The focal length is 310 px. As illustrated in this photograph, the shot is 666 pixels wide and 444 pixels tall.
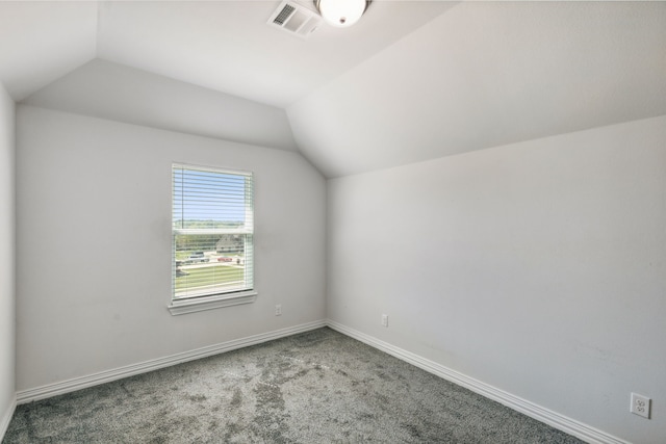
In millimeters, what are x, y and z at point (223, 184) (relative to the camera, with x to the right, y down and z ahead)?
(-1170, -399, 3273)

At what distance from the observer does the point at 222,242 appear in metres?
3.28

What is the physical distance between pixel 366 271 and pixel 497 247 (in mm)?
1496

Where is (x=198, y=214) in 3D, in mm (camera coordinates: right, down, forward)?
(-1364, -74, 3109)

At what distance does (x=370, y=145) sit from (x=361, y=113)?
0.38 meters

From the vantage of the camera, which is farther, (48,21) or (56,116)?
(56,116)

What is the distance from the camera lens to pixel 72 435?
196cm

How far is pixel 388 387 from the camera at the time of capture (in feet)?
8.29

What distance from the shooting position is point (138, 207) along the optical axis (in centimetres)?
275

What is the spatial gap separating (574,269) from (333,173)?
2.59 metres

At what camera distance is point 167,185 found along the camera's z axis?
2.90 meters

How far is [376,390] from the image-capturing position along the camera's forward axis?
2479 millimetres

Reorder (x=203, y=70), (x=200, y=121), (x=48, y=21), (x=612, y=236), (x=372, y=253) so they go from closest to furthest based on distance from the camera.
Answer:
(x=48, y=21) < (x=612, y=236) < (x=203, y=70) < (x=200, y=121) < (x=372, y=253)

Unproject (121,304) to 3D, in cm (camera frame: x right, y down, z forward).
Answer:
(-184, 71, 267)

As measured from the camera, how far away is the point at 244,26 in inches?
73.1

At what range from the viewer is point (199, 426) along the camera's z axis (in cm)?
203

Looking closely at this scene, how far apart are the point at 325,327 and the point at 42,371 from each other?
2708 mm

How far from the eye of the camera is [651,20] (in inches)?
55.9

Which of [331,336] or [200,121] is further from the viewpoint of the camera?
[331,336]

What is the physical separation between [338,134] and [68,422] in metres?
3.09

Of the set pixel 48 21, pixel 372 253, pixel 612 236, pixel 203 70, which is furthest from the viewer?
pixel 372 253

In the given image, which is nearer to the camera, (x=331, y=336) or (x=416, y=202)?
(x=416, y=202)

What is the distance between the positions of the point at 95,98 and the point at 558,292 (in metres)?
3.72
